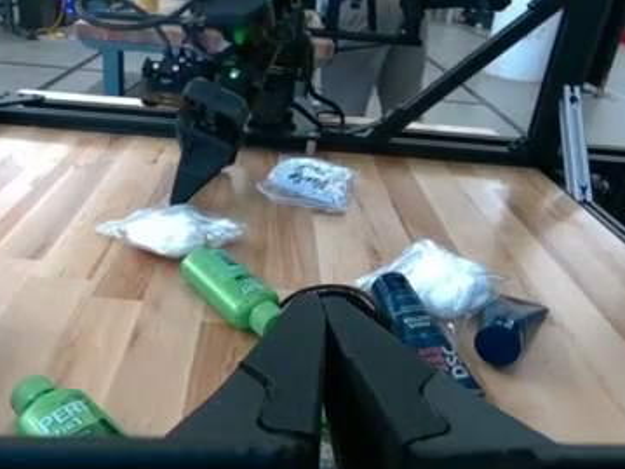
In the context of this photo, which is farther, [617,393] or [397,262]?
[397,262]

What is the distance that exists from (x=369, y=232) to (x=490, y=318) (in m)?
0.174

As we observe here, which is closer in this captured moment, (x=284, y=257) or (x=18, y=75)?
(x=284, y=257)

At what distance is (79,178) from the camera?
0.586 meters

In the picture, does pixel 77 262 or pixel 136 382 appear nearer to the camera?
pixel 136 382

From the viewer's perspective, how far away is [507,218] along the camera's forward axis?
0.615 metres

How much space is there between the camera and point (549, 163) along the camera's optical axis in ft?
2.504

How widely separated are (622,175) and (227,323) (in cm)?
63.4

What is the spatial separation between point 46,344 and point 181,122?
25.1cm

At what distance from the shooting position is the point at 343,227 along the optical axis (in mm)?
552

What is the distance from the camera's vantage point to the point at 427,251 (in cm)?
47.1

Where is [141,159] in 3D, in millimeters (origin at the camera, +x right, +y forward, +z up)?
(-202, 652, 88)

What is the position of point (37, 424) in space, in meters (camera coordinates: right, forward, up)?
(-0.134, 0.264, -0.092)

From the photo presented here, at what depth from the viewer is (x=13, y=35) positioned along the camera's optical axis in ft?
14.069

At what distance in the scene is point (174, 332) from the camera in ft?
1.233

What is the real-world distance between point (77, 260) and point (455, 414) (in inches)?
16.85

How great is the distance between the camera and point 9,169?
583 millimetres

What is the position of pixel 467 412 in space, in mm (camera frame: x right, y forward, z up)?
(17, 65, -20)

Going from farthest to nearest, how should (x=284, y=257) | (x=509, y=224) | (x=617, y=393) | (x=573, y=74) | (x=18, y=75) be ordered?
(x=18, y=75)
(x=573, y=74)
(x=509, y=224)
(x=284, y=257)
(x=617, y=393)

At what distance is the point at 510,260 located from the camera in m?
0.528

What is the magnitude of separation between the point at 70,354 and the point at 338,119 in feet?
1.836

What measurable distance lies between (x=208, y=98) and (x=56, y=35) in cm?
466.3

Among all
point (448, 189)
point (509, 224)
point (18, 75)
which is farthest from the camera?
point (18, 75)
